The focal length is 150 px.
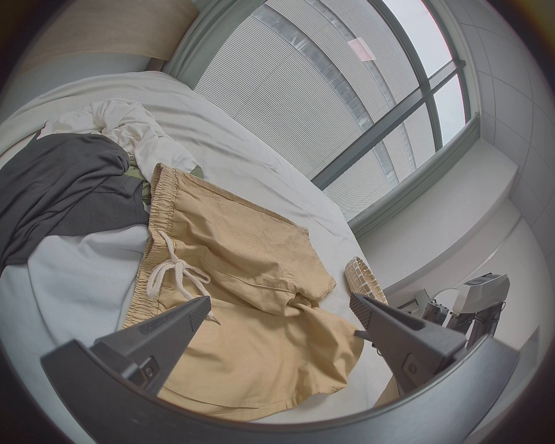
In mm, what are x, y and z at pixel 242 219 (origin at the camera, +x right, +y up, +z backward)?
(-78, 7, -338)

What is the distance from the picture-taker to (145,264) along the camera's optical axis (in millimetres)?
137

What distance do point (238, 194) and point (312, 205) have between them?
518 millimetres

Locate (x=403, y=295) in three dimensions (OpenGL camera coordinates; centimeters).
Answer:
(189.8, -110.0, -167.9)

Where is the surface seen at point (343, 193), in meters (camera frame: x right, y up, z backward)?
(0.711, 0.308, -1.498)

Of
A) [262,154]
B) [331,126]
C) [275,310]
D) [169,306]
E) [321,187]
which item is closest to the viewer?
[169,306]

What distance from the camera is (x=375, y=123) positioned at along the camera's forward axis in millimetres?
1094

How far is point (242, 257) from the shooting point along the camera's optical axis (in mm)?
209

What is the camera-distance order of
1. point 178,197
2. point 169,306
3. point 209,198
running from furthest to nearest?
point 209,198 → point 178,197 → point 169,306

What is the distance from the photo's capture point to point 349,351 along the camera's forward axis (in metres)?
0.203

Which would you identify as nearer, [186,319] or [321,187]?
[186,319]

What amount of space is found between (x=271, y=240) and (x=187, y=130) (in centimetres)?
42.4

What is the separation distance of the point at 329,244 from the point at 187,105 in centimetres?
89.0

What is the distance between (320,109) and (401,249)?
5.724 feet

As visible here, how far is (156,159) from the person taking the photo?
21.3 cm

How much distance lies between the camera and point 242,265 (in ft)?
0.703

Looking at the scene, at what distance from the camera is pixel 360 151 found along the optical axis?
3.837ft

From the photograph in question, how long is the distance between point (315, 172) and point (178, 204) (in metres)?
1.433

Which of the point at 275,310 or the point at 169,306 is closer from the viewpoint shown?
the point at 169,306

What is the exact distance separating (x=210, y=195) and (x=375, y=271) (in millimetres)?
2011

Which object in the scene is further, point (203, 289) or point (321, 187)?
point (321, 187)

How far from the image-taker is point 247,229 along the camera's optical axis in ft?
1.088

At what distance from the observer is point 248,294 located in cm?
20.9
